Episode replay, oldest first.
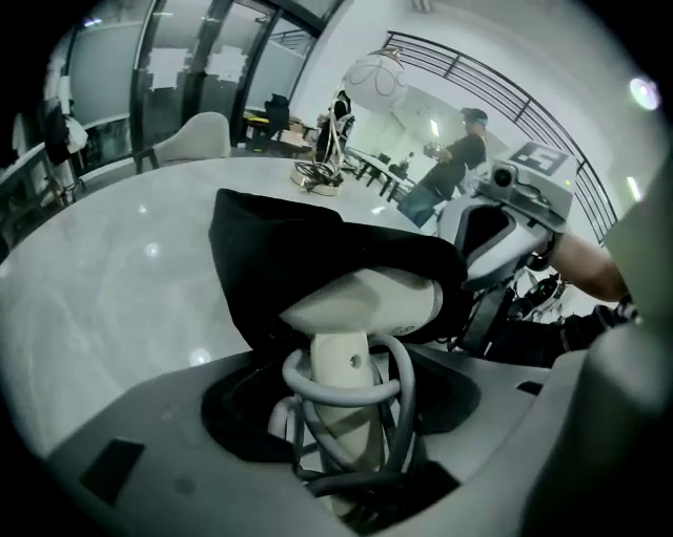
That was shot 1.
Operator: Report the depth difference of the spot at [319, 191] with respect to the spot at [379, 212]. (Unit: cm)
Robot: -12.0 cm
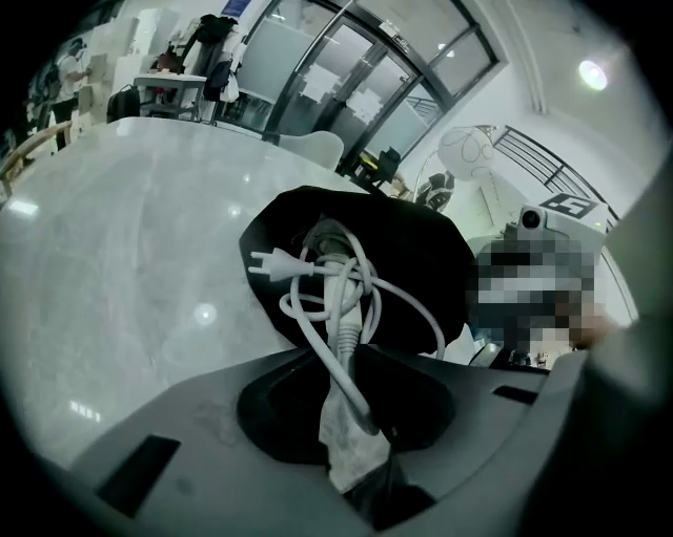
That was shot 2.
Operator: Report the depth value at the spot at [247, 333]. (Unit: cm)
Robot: 12.2 cm
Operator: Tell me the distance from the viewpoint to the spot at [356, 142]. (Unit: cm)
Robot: 249.8 cm
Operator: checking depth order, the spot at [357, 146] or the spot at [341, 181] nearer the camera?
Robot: The spot at [341, 181]
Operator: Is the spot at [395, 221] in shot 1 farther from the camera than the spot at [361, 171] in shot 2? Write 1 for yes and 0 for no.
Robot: 0
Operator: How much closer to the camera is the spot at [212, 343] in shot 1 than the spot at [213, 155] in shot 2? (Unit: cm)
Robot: 10.3 cm
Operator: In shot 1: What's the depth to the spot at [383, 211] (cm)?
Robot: 53.4 cm
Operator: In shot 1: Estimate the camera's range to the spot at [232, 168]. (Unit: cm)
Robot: 31.1 cm
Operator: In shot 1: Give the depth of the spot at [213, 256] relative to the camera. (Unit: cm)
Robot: 16.7 cm
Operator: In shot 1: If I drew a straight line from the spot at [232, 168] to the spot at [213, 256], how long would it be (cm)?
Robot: 29.4 cm
